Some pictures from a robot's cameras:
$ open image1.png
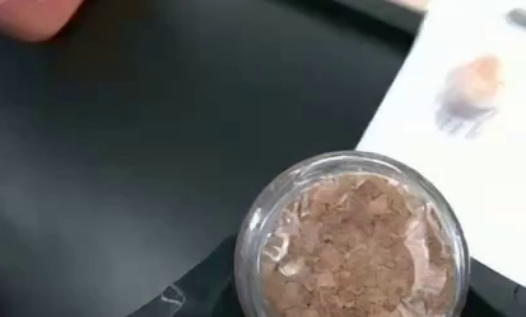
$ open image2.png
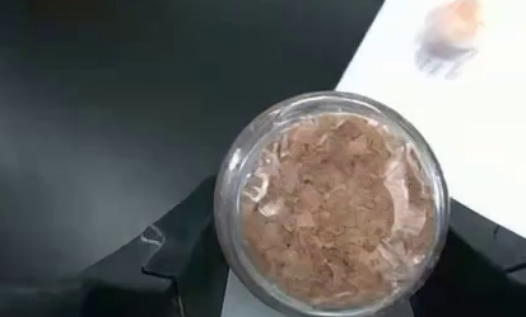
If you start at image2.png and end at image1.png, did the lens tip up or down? up
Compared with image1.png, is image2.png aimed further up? no
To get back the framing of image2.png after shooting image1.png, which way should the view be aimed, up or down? down
